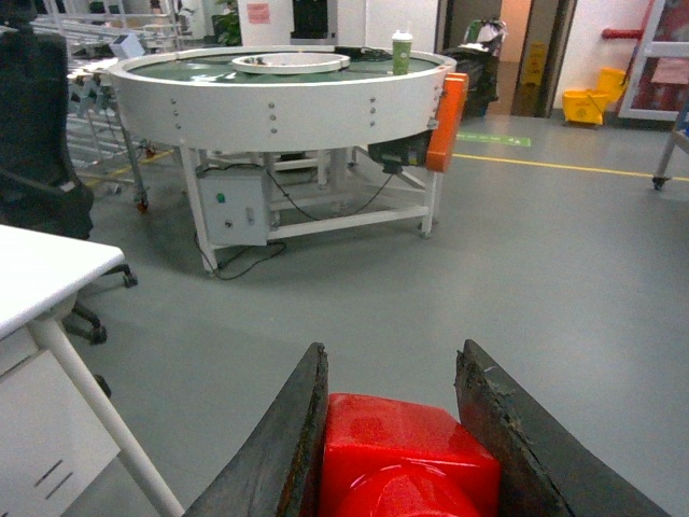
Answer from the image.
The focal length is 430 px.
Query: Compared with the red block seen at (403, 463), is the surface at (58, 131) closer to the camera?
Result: no
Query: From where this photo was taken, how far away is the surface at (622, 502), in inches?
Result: roughly 2.4in
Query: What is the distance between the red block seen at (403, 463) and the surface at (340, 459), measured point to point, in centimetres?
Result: roughly 1.1cm
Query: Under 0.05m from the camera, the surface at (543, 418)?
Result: no
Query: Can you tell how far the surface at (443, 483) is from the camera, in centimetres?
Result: roughly 6.9cm
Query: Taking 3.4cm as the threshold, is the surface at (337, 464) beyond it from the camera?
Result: yes
